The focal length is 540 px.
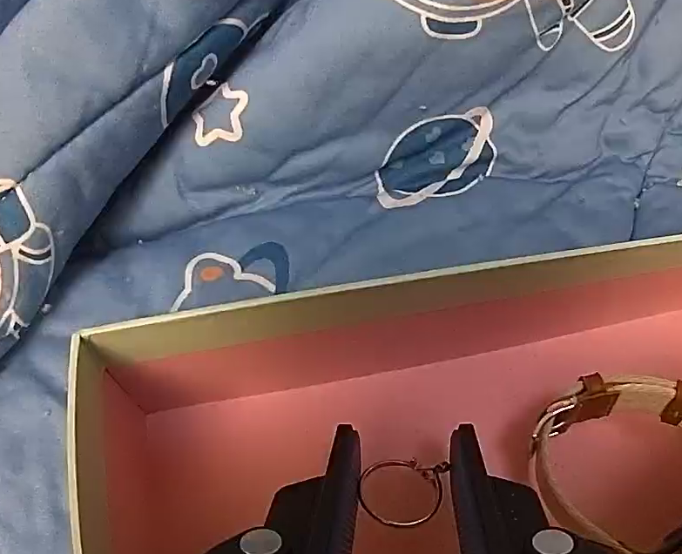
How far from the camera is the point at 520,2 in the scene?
0.153m

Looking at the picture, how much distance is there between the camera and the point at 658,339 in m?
0.157

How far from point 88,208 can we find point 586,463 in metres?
0.162

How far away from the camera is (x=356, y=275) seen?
0.167m

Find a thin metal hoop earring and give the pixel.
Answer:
[398,493]

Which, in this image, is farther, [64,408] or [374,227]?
[374,227]

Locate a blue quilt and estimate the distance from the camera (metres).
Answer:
(315,44), 0.159 metres

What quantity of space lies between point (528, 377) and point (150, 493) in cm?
11.3

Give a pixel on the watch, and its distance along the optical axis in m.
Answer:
(648, 394), 0.120 m

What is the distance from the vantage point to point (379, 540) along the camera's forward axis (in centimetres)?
12.6

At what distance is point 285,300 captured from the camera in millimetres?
110

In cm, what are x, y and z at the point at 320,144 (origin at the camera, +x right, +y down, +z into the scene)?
(-0.7, -4.5, 18.0)

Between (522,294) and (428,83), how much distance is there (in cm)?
8.4

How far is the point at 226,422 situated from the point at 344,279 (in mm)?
56

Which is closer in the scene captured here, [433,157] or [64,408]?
[64,408]

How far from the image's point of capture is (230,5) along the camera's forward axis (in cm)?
14.5

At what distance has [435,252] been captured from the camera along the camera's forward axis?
0.174 m

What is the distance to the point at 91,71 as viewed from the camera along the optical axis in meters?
0.126

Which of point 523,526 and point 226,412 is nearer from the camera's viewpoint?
point 523,526

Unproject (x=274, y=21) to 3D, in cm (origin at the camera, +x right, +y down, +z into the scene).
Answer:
(-2.5, -8.8, 16.9)
